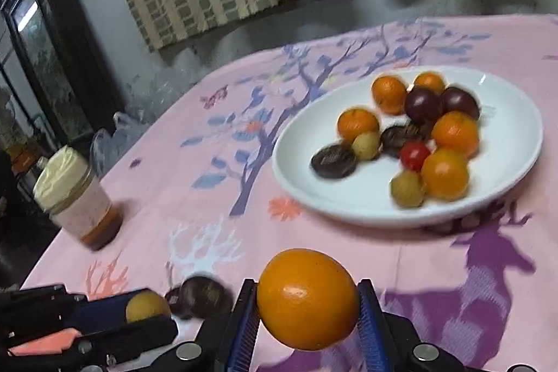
Question: After rotating the picture a whole turn, is the orange fruit at column 307, row 296 on the left or right of the red tomato at column 413, row 154?
Answer: left

Question: If the image were rotated 90 degrees counterclockwise, would the red tomato at column 413, row 154 be below or above the orange fruit at column 307, row 296?
Answer: above

